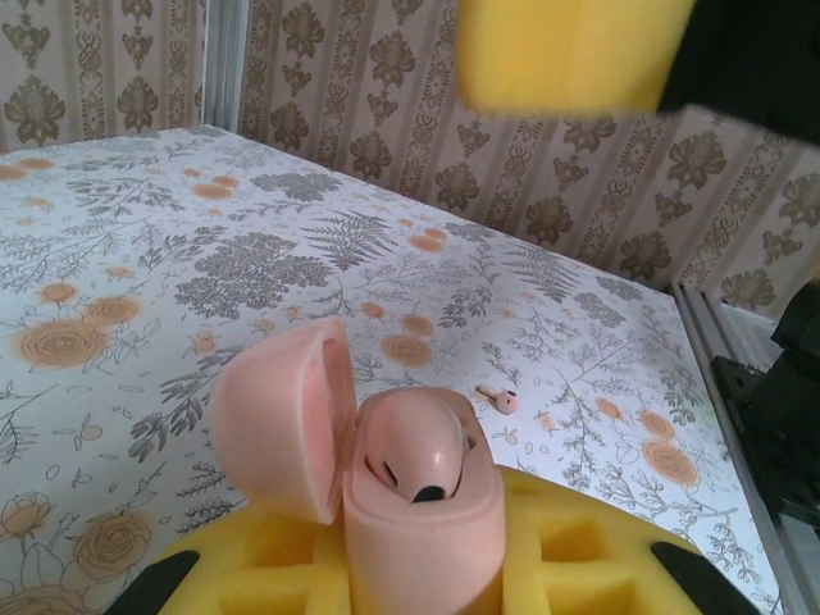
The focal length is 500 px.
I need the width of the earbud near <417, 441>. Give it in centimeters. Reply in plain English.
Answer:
The physical width of the earbud near <417, 441> comes out to 1.3 centimeters.
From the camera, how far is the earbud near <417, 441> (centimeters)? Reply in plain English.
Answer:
From where the picture was taken, the earbud near <417, 441> is about 6.0 centimeters away.
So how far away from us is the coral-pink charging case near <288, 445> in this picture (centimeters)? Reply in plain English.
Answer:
From the lens, the coral-pink charging case near <288, 445> is about 5.4 centimeters away.
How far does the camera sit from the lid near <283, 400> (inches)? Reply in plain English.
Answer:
In camera coordinates, the lid near <283, 400> has a depth of 2.2 inches.
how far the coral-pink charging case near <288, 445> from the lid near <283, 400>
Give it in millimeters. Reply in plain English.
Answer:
The coral-pink charging case near <288, 445> and the lid near <283, 400> are 5 millimeters apart.
